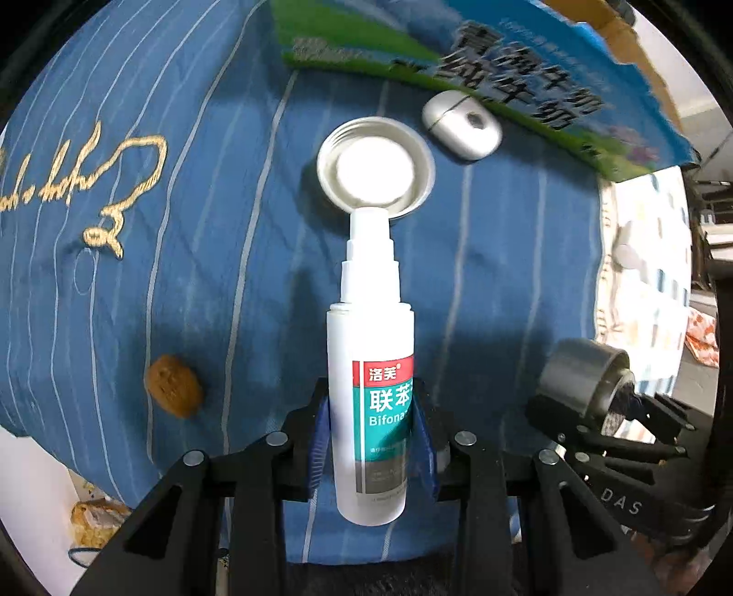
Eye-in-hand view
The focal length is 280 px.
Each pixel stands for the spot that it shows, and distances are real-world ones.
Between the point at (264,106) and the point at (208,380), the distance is 0.178 metres.
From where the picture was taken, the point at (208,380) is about 0.152 metres away.
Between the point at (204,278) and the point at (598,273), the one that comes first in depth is the point at (204,278).
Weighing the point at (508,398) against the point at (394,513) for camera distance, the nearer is the point at (394,513).
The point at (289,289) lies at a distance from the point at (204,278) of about 0.052 metres.
